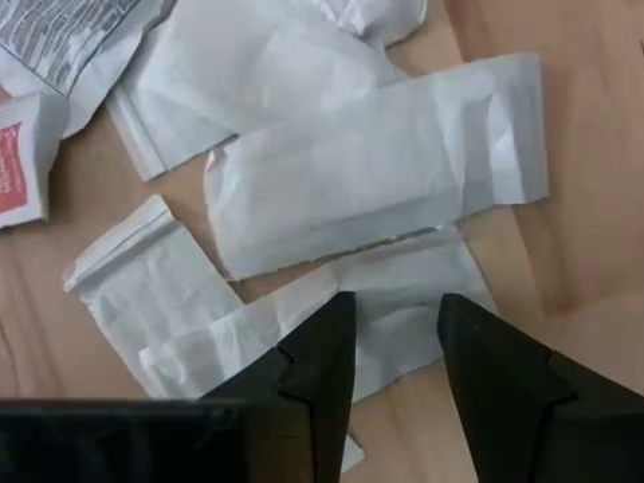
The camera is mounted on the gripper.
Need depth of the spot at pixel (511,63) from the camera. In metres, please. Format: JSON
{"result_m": 0.093}
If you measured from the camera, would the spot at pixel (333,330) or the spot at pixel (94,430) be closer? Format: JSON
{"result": "spot at pixel (94,430)"}
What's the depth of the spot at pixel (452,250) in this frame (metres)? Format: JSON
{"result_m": 0.105}
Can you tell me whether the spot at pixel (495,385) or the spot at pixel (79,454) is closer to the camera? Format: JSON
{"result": "spot at pixel (79,454)"}
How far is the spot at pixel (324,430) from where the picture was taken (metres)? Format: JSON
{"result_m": 0.065}
